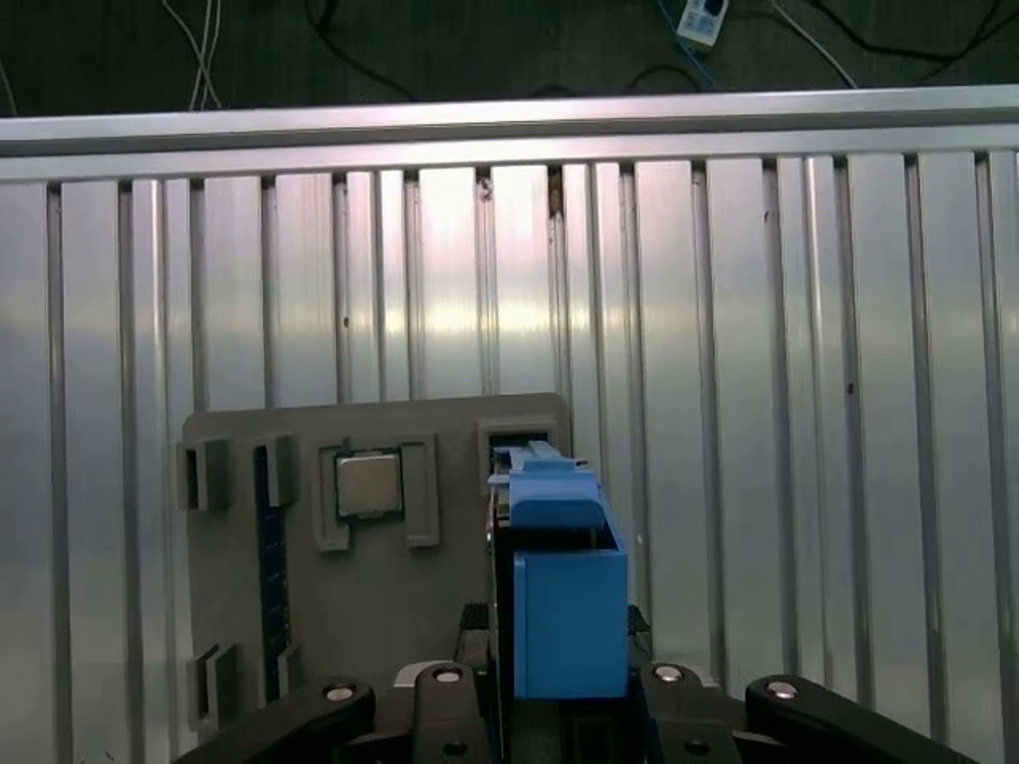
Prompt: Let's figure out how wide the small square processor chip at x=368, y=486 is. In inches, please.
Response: Looks like 1.3 inches.

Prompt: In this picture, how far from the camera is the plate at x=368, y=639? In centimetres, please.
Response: That's 33.6 centimetres.

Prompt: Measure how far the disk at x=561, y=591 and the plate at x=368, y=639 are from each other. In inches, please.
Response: Just about 10.1 inches.

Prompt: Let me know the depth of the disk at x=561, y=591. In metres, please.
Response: Estimated at 0.113 metres.

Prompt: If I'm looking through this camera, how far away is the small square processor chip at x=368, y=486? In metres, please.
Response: Its depth is about 0.328 metres.

